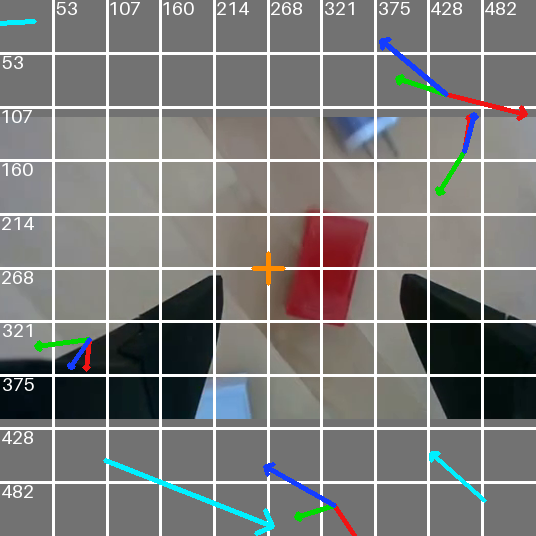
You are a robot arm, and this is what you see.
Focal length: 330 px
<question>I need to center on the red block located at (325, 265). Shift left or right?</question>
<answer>Right</answer>
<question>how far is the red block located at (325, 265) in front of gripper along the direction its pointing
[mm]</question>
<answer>Approx. 74 mm</answer>
